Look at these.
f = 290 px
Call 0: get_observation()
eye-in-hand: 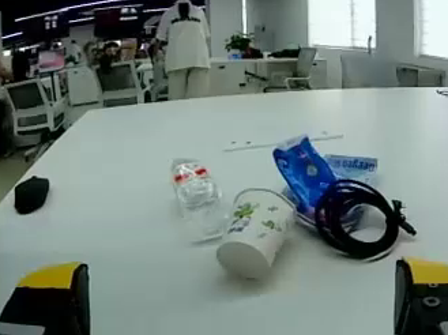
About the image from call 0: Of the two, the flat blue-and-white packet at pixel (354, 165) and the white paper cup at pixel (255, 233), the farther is the flat blue-and-white packet.
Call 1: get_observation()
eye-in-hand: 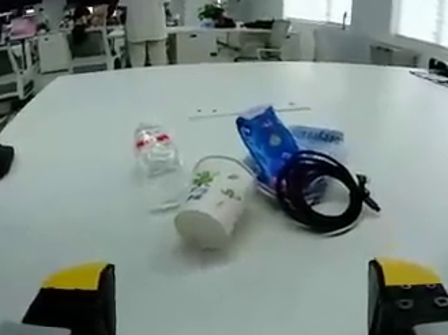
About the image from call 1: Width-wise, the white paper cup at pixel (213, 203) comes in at 55 mm.
